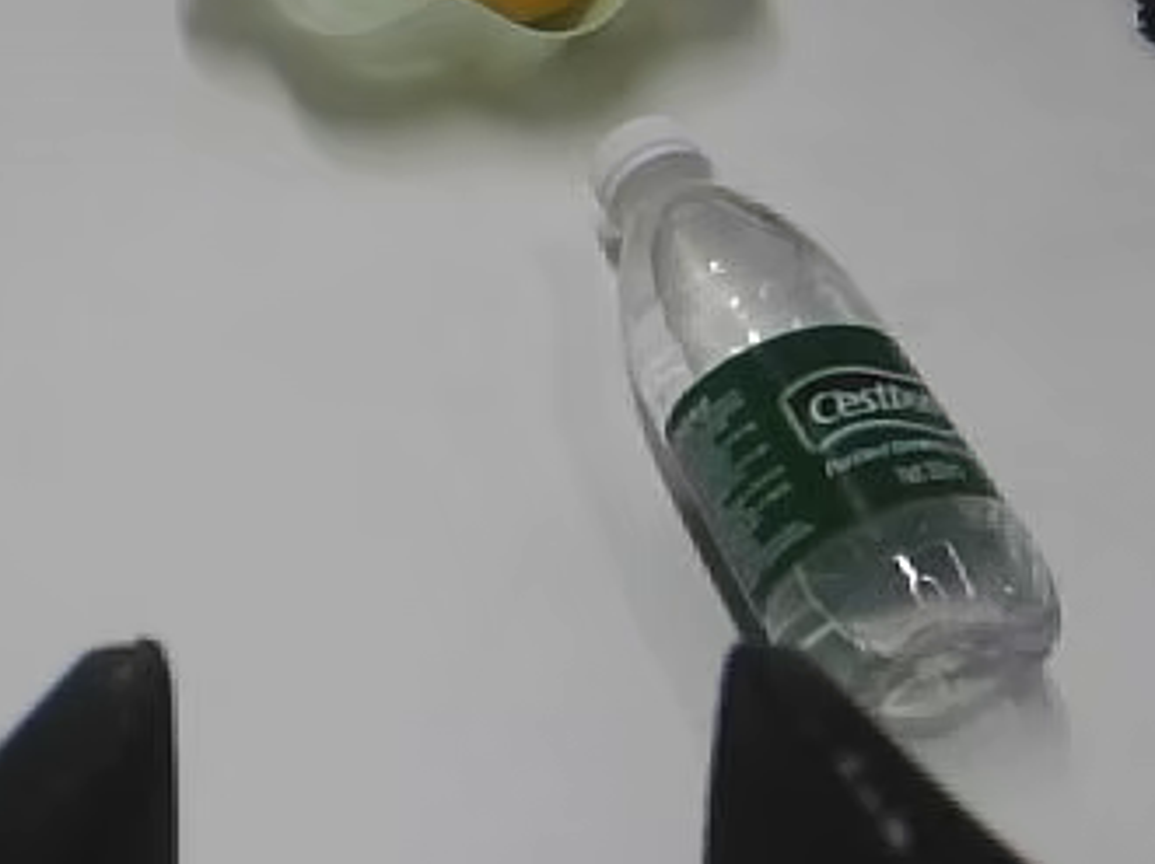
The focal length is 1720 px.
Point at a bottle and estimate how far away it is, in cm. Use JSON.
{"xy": [869, 543], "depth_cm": 35.9}
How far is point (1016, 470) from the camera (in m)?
0.43
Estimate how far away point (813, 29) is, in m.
0.55
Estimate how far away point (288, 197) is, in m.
0.51
